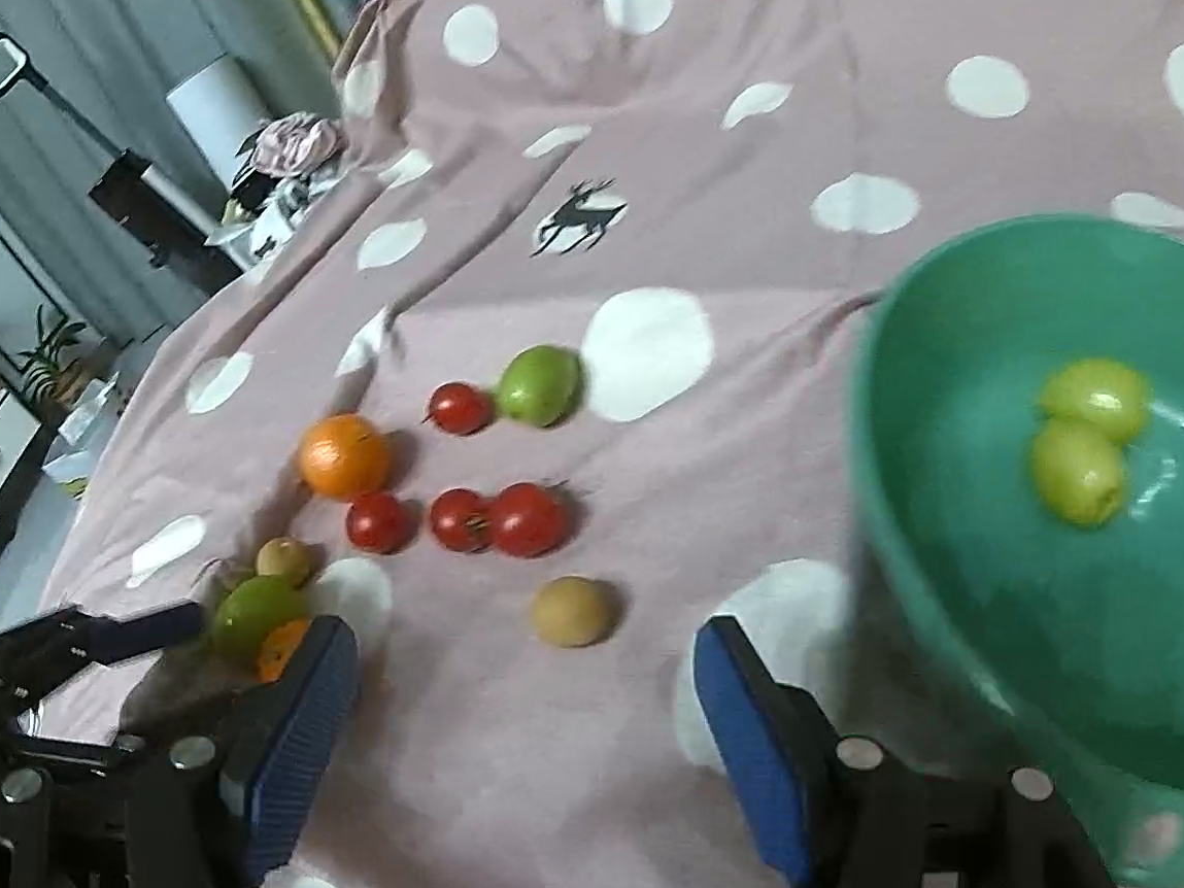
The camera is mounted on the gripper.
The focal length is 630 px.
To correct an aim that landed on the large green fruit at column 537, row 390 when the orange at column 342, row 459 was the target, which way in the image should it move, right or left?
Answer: left
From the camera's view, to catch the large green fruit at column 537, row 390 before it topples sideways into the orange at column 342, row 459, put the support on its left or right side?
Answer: left
